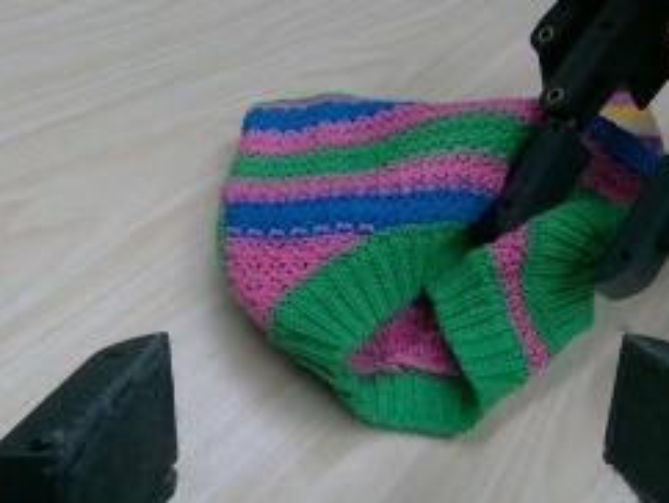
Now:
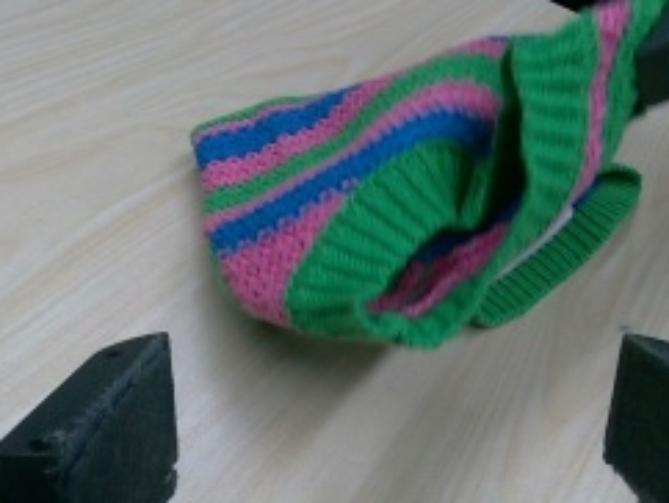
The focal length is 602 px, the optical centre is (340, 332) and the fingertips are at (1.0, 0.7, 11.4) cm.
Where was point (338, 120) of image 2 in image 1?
[380, 126]
